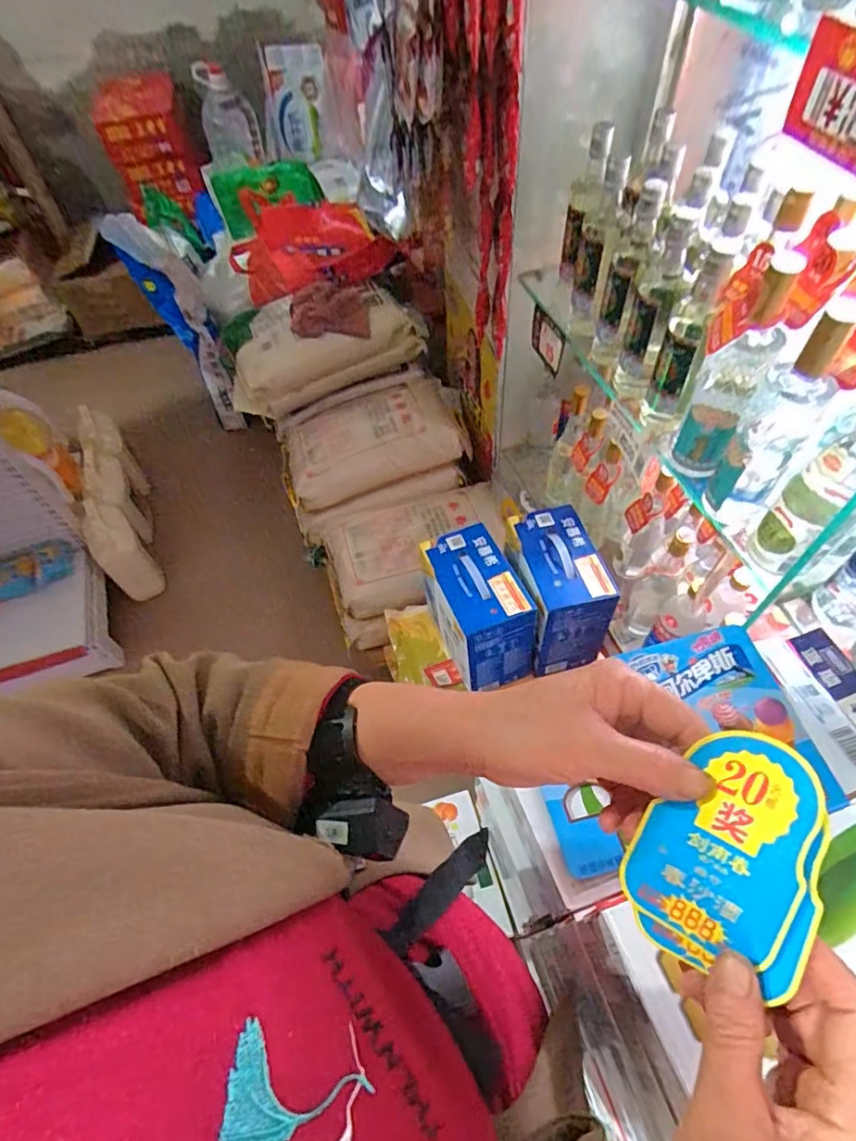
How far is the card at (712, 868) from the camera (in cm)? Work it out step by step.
Opposite edges: (795, 751), (689, 966)
True size ≈ 10.7 cm
Size in pixels = √((795 - 689)² + (966 - 751)²) = 240 px
Focal length ≈ 550 px
Distance = focal length × true size / size in pixels = 550 × 10.7 / 240 = 24.5 cm
